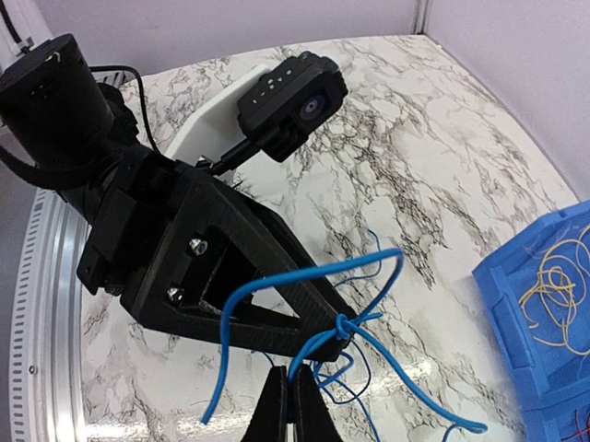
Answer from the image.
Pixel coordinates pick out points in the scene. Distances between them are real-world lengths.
<question>Please give distance of the spot at x=57, y=44 from the spot at x=125, y=85.</question>
<answer>53.1 centimeters.</answer>
<question>distance from camera to the spot at x=23, y=183?</question>
<answer>43.1 centimeters.</answer>
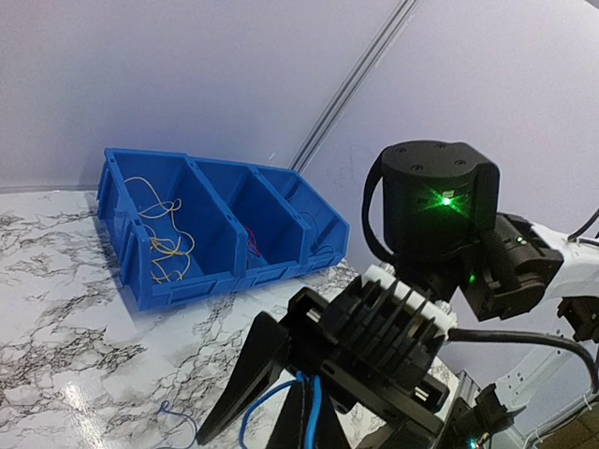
<question>Please give distance of the spot at x=501, y=143 from the spot at x=416, y=377.</question>
<answer>71.6 centimeters.</answer>
<question>distance from camera to the spot at x=501, y=143?</question>
<answer>60.7 centimeters.</answer>
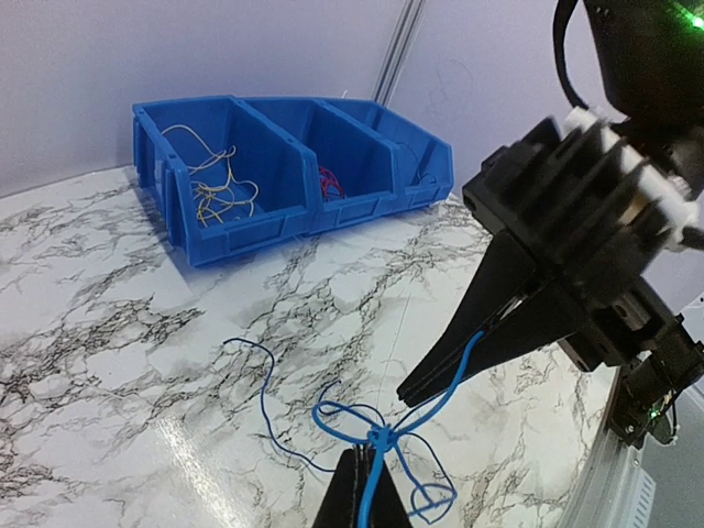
<question>Please give distance of the spot at x=364, y=202 from the spot at x=534, y=391.</question>
<answer>31.5 centimeters.</answer>
<question>distance from camera to the spot at x=279, y=365?</question>
<answer>32.2 centimeters.</answer>
